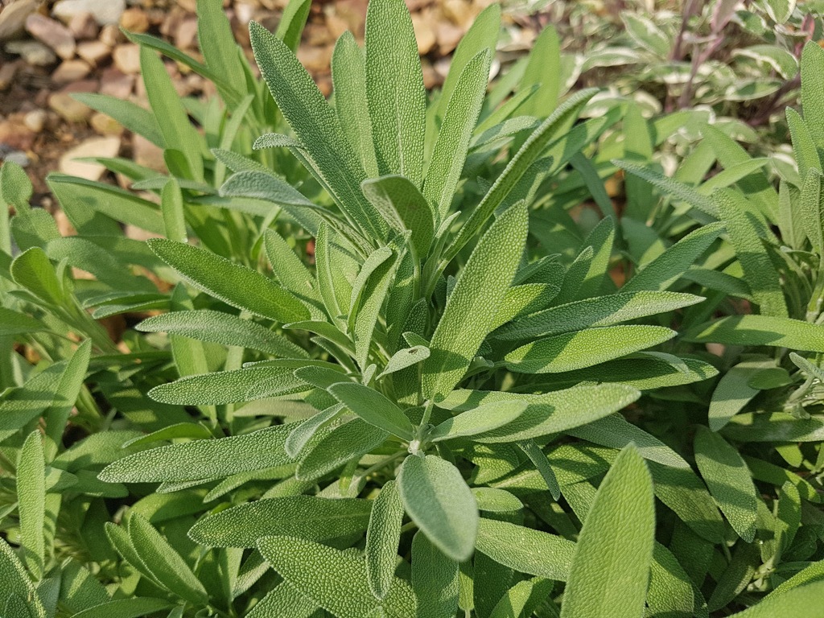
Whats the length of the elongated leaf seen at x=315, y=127 I'd put the elongated leaf seen at x=315, y=127 at 8 centimetres.
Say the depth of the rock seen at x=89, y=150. Approximately 57 centimetres.
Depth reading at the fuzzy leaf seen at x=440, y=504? Approximately 22 centimetres.
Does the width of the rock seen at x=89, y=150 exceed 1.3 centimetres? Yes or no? yes
